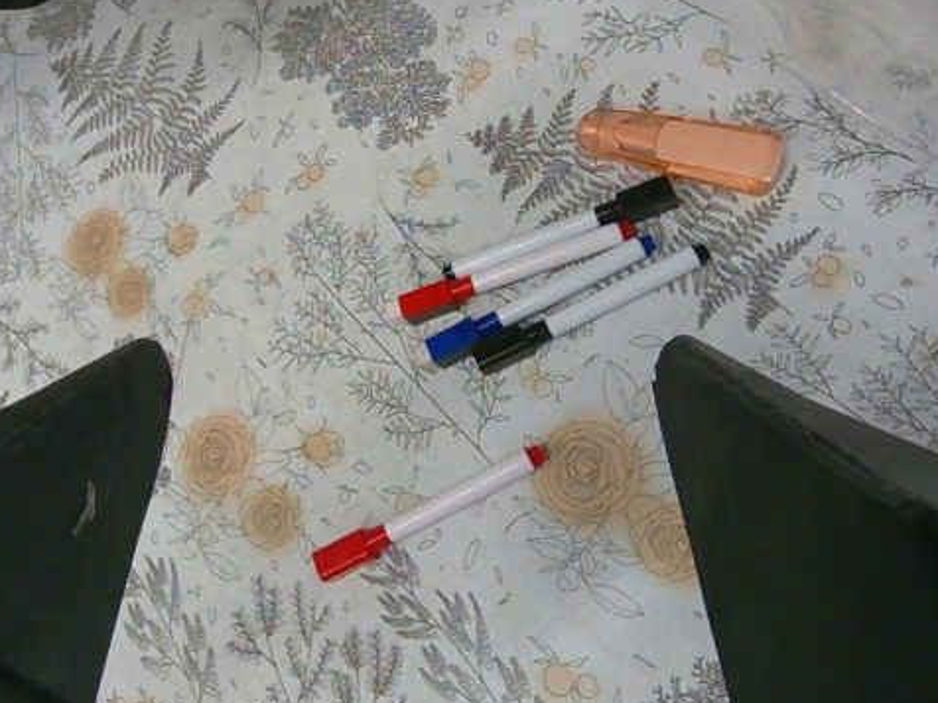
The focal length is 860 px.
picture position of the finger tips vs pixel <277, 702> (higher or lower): higher
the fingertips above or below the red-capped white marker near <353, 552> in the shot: above
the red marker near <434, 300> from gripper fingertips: 9 in
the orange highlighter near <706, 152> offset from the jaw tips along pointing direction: 7 in
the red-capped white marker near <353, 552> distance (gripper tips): 9 in
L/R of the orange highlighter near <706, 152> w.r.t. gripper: right
